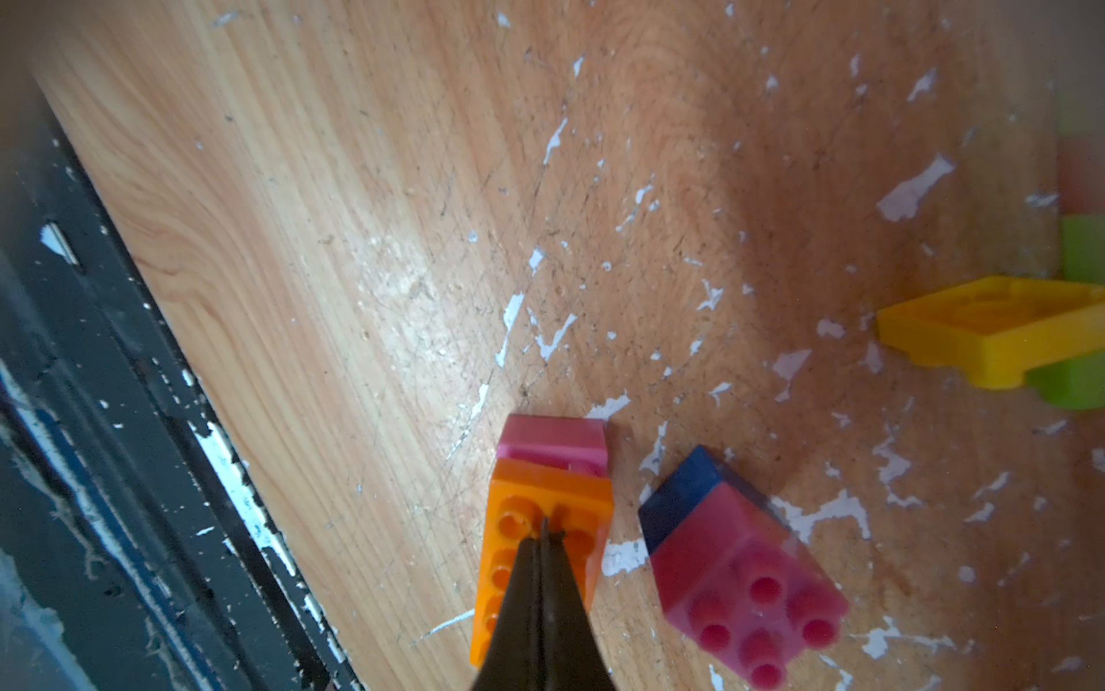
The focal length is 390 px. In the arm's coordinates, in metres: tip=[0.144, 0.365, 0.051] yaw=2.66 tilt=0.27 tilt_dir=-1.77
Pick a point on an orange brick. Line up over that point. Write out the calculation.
Orange brick: pixel (535, 493)
Spot straight below the gripper: (553, 474)
Gap right in the picture ≈ -0.003 m
Gap up in the picture ≈ 0.016 m (measured in the arm's xy plane; from this camera angle, the point appears below the landing spot)
Picture right, in the arm's axes = (cos(yaw), sin(yaw)) = (cos(2.66), sin(2.66)) = (-0.886, 0.463)
Picture up, in the arm's axes = (-sin(yaw), cos(yaw)) = (-0.463, -0.886)
Move = gap right × picture right + gap up × picture up = -0.003 × (-0.886, 0.463) + 0.016 × (-0.463, -0.886) = (-0.005, -0.016) m
New position = tip + move = (0.144, 0.365) + (-0.005, -0.016) = (0.139, 0.349) m
Distance to move = √((-0.005)² + (-0.016)²) = 0.017 m
Lined up to begin with (within 0.02 m)? 0.017 < 0.02, so yes
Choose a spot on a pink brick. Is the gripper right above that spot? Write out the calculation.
Pink brick: pixel (558, 442)
Spot straight below the gripper: (553, 474)
Gap right in the picture ≈ 0.002 m
Gap up in the picture ≈ 0.019 m
Picture right, in the arm's axes = (cos(yaw), sin(yaw)) = (cos(2.66), sin(2.66)) = (-0.886, 0.463)
Picture up, in the arm's axes = (-sin(yaw), cos(yaw)) = (-0.463, -0.886)
Move = gap right × picture right + gap up × picture up = 0.002 × (-0.886, 0.463) + 0.019 × (-0.463, -0.886) = (-0.011, -0.016) m
New position = tip + move = (0.144, 0.365) + (-0.011, -0.016) = (0.133, 0.349) m
Distance to move = √((-0.011)² + (-0.016)²) = 0.019 m
Lined up (within 0.02 m)? 0.019 < 0.02, so yes
